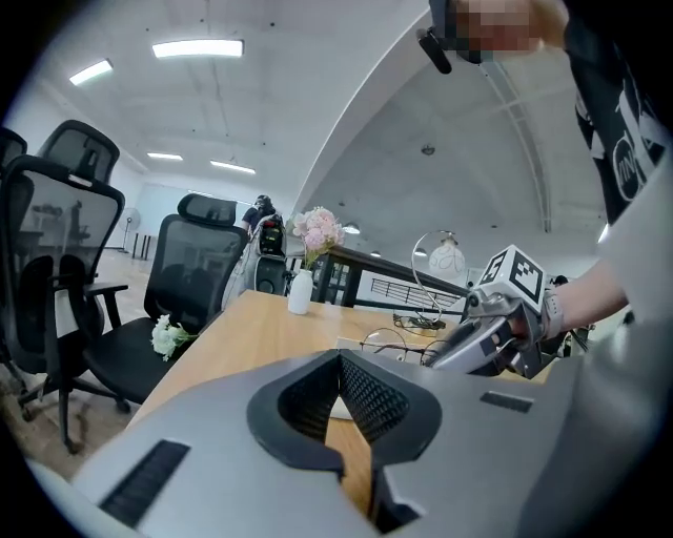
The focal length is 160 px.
> Which is farther out, the point at (432, 162) or the point at (312, 363)? Use a full sentence.
Between the point at (432, 162) and the point at (312, 363), the object deeper in the scene is the point at (432, 162).
> What depth would a depth sensor at the camera report for the point at (374, 152)? (Unit: centimeters) Use a full sentence.
Seen from the camera, the point at (374, 152) lies at a depth of 259.8 cm.
> Depth of the point at (263, 358) from the viewer? (Unit: centimeters) Use a full sentence.
The estimated depth of the point at (263, 358) from the camera is 20.5 cm.
> The point at (242, 149) — depth? (Unit: centimeters) Use a full sentence.
The point at (242, 149) lies at roughly 313.9 cm from the camera.
> Is the point at (461, 365) or is the point at (357, 343) the farther one from the camera? Use a full sentence.
Of the point at (461, 365) and the point at (357, 343), the more distant from the viewpoint is the point at (357, 343).
> Can you measure the point at (374, 152) to the point at (432, 162)? (Unit: centimeters) Use a full sentence.
Measured point to point, the point at (374, 152) and the point at (432, 162) are 110.8 cm apart.
